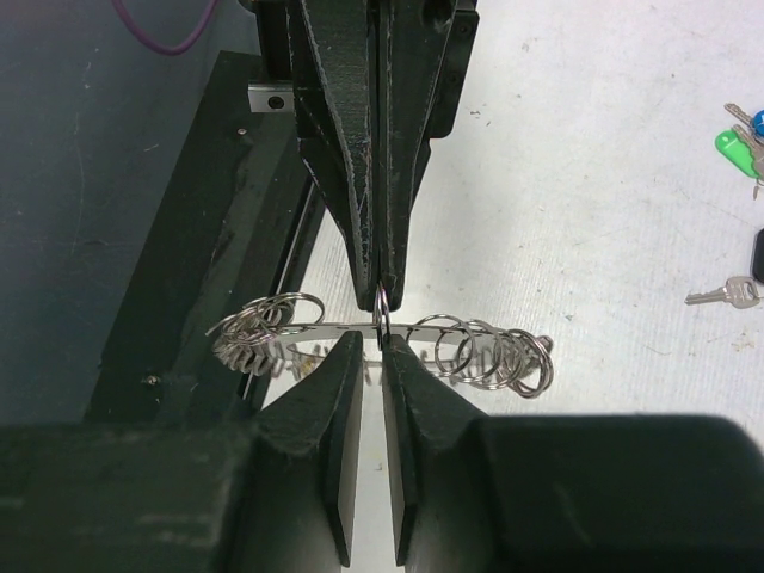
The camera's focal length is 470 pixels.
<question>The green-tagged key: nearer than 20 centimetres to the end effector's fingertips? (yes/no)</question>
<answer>No</answer>
